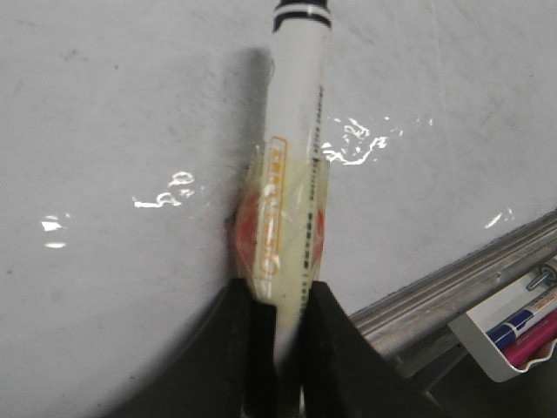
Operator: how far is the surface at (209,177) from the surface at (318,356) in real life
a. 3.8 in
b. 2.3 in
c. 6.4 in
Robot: b
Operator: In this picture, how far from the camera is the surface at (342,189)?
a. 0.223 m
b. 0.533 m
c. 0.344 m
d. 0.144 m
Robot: d
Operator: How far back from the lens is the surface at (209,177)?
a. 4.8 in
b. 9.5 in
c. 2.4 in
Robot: a
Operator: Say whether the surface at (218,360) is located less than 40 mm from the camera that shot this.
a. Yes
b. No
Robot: b
